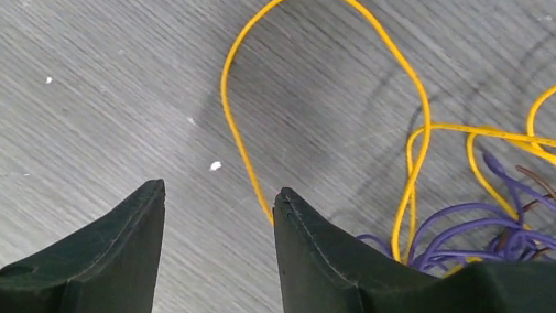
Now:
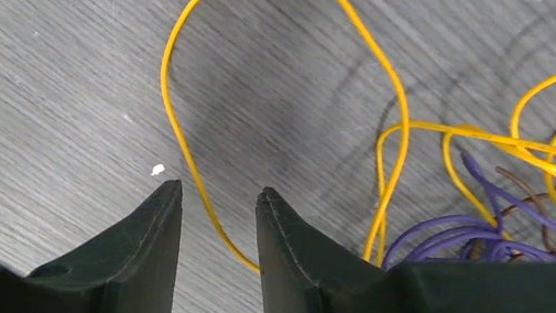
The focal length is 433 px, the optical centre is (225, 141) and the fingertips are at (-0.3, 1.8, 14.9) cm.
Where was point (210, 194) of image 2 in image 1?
[261, 188]
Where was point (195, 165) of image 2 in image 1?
[250, 163]
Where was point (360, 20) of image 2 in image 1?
[390, 38]
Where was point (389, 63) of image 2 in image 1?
[414, 74]
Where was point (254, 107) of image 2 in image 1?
[300, 112]
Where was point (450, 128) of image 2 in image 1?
[470, 128]
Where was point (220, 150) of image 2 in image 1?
[270, 150]
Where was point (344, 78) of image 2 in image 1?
[377, 88]
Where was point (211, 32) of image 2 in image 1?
[264, 49]
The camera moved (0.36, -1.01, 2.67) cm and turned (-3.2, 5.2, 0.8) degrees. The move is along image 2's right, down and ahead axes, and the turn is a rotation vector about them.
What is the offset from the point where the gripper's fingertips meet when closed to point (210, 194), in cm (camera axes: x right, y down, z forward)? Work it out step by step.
Same point in image 1: (261, 188)
Lens distortion: small
Without the rotation = (261, 188) rotated by (3.2, -5.2, -0.8) degrees = (222, 163)
Parallax in y = 163 - 194 = -31 px
Pixels from centre = 163 - 141 = 22 px
Depth = (focal length * move down - pixels from centre * move ahead) / parallax = (433 * (-1.01) - 22 * 2.67) / (-31) = (-437.33 - 58.74) / (-31) = -496.07 / (-31) = 16.0 cm
Right of the camera = (x - centre x) * depth / focal length = (210 - 225) * 16.0 / 433 = -0.6 cm
Down from the camera = (y - centre y) * depth / focal length = (194 - 141) * 16.0 / 433 = 2.0 cm
From the fingertips = (right, down, depth) - fingertips = (-0.6, 2.0, 16.0) - (-0.3, 1.8, 14.9) = (-0.3, 0.2, 1.1) cm
Between the fingers? maybe
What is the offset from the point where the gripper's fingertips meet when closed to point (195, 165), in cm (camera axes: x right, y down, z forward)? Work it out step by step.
Same point in image 1: (250, 163)
Lens distortion: small
Without the rotation = (250, 163) rotated by (3.2, -5.2, -0.8) degrees = (211, 139)
Parallax in y = 139 - 165 = -26 px
Pixels from centre = 139 - 141 = -2 px
Depth = (focal length * move down - pixels from centre * move ahead) / parallax = (433 * (-1.01) - (-2) * 2.67) / (-26) = (-437.33 - (-5.34)) / (-26) = -431.99 / (-26) = 16.6 cm
Right of the camera = (x - centre x) * depth / focal length = (195 - 225) * 16.6 / 433 = -1.2 cm
Down from the camera = (y - centre y) * depth / focal length = (165 - 141) * 16.6 / 433 = 0.9 cm
From the fingertips = (right, down, depth) - fingertips = (-1.2, 0.9, 16.6) - (-0.3, 1.8, 14.9) = (-0.9, -0.9, 1.7) cm
Between the fingers? no
